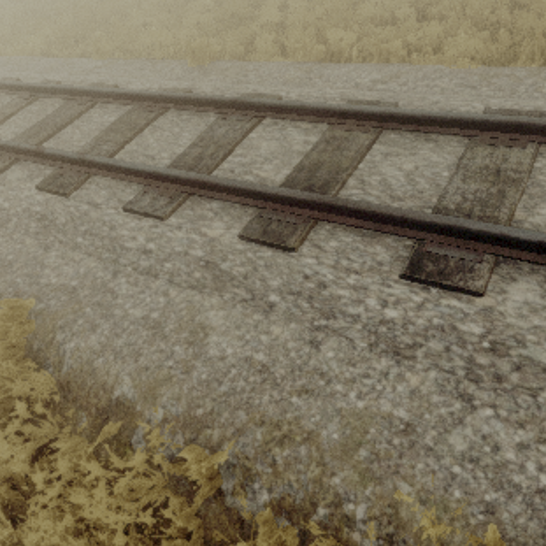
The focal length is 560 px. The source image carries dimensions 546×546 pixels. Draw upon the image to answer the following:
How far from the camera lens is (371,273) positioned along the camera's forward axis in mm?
4431

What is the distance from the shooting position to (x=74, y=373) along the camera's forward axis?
4.50 metres

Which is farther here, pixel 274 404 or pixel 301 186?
pixel 301 186

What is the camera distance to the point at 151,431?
411 centimetres

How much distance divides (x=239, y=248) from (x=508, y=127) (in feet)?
8.71

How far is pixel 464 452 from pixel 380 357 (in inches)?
30.5

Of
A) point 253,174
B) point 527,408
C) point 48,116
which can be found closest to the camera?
point 527,408

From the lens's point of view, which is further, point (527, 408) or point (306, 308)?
point (306, 308)

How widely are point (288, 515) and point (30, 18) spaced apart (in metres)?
14.3

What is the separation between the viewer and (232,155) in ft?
19.6

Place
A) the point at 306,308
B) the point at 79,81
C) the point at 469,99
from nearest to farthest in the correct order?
the point at 306,308 → the point at 469,99 → the point at 79,81

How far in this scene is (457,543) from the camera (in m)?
3.28

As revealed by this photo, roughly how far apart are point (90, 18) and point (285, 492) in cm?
1185

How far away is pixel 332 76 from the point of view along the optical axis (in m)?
7.35

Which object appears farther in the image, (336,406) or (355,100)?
(355,100)

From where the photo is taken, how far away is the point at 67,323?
469cm

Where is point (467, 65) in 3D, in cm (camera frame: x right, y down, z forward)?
(230, -253, 702)

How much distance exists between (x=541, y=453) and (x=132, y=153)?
4.86 m

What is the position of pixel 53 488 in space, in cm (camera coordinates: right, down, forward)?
(-144, 139, 363)

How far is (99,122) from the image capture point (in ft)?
23.6

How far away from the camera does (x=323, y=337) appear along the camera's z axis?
13.9ft

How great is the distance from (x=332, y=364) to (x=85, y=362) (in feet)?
6.44

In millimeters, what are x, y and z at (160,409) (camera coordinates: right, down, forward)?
(-835, 973, 4109)
